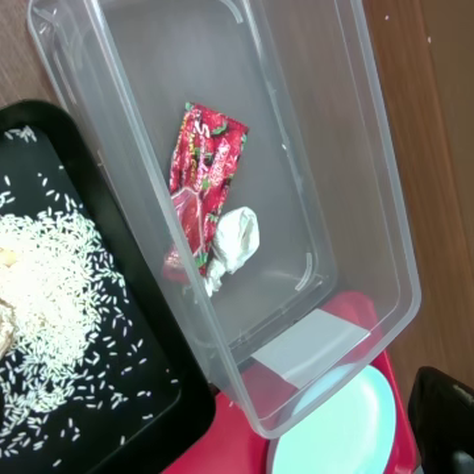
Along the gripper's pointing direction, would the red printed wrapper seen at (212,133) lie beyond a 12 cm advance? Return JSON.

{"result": true}

